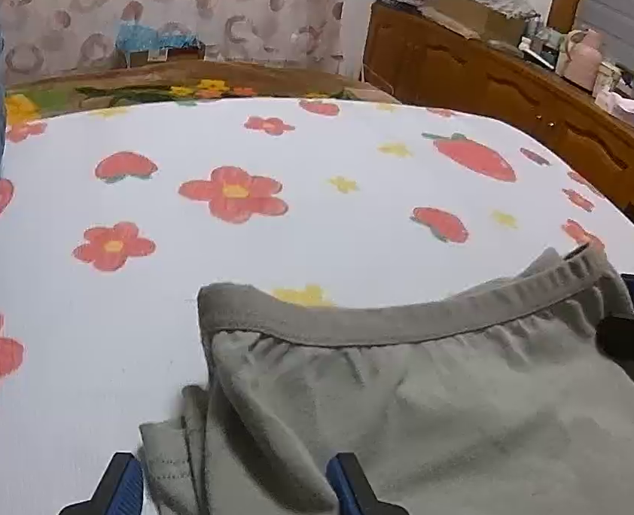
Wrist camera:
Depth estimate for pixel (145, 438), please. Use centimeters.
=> Roughly 11.9 centimeters from the viewpoint.
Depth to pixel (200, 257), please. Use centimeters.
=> 19.6 centimeters.
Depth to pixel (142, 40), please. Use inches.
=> Somewhere near 66.4 inches.
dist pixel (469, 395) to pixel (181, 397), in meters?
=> Around 0.099 meters.
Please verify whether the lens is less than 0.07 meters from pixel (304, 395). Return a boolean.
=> false
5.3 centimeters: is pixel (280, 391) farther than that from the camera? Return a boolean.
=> true
